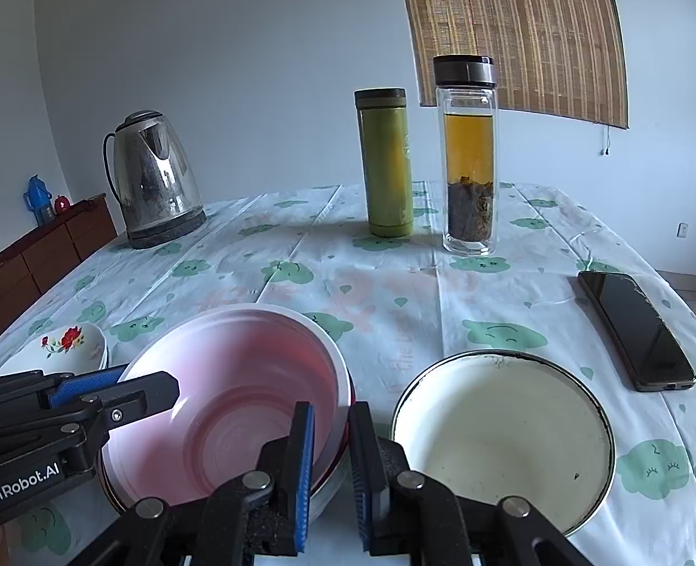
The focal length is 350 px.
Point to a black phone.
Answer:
[633, 329]

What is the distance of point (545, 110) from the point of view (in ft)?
4.631

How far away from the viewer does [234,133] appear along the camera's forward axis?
1722 mm

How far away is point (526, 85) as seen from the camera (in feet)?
4.516

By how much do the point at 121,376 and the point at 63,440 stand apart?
0.255 feet

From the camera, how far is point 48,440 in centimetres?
6.7

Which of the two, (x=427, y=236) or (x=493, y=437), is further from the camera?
(x=427, y=236)

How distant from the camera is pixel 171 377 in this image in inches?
5.59

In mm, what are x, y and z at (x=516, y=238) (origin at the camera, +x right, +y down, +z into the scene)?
(216, -62, 409)

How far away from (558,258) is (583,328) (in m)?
0.131

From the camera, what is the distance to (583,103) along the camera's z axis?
4.332 feet

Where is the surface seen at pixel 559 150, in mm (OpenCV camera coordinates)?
(1105, -722, 1477)

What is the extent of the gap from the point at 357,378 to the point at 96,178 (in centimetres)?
266.0

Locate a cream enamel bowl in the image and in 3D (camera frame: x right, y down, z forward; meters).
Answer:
[500,437], at (0.086, 0.082, 0.164)

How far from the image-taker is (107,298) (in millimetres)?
394

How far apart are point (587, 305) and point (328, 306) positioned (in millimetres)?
249

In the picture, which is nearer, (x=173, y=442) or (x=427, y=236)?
(x=173, y=442)

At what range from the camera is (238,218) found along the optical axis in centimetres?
59.4

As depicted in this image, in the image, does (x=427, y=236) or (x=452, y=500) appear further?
(x=427, y=236)
